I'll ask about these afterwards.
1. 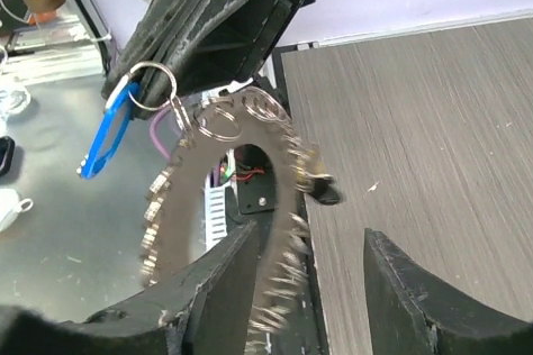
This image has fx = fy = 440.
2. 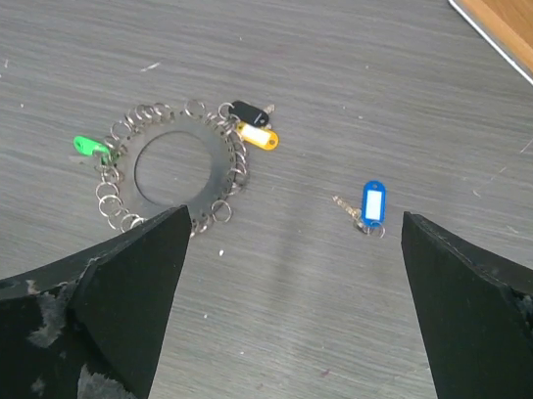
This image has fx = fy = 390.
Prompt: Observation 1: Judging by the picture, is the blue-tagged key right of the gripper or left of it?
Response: left

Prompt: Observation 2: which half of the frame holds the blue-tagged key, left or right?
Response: right

